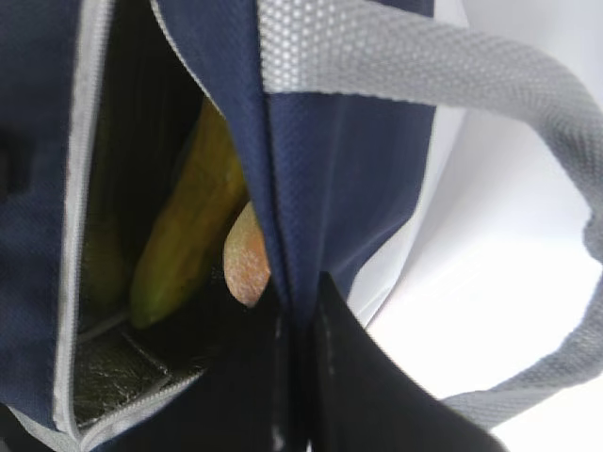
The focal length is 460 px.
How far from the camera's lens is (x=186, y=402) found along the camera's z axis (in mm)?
67

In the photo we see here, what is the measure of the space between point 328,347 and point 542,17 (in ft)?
0.78

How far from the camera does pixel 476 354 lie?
0.882 ft

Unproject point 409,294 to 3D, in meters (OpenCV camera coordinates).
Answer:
(0.064, 0.052, 0.280)

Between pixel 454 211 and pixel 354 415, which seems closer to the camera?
pixel 354 415

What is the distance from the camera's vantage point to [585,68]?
238 mm

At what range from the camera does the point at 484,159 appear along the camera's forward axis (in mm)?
249

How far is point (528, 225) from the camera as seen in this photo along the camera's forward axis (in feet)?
0.82

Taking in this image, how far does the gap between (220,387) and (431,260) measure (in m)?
0.22

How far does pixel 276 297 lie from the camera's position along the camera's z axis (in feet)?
0.33

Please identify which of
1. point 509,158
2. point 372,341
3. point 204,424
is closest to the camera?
point 204,424

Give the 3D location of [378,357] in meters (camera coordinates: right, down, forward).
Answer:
(0.013, 0.026, 0.080)

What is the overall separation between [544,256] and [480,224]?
3.5 cm

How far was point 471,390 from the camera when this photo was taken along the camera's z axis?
27.2 cm

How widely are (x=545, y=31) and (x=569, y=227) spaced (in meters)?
0.10

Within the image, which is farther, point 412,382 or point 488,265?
point 488,265

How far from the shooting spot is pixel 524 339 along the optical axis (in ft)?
0.84

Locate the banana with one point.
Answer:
[184, 235]
